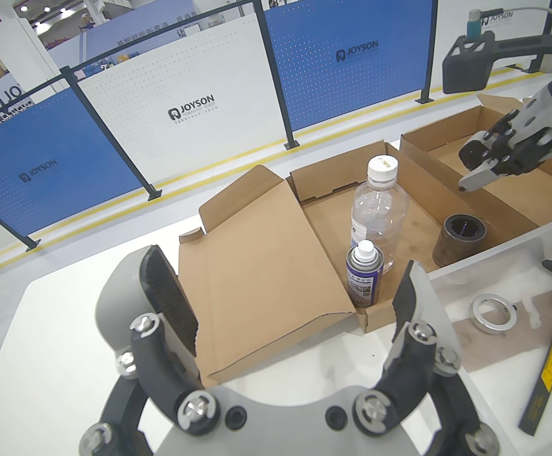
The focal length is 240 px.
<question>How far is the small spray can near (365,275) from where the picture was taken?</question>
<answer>~27.5 cm.</answer>
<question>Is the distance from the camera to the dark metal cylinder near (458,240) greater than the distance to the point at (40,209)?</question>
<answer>Nope.</answer>
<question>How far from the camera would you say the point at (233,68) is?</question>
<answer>~200.8 cm.</answer>
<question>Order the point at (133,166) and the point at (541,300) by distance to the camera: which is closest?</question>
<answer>The point at (541,300).</answer>
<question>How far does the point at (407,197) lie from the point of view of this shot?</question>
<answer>~28.2 cm.</answer>
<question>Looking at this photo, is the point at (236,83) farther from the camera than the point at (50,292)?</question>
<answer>Yep.</answer>
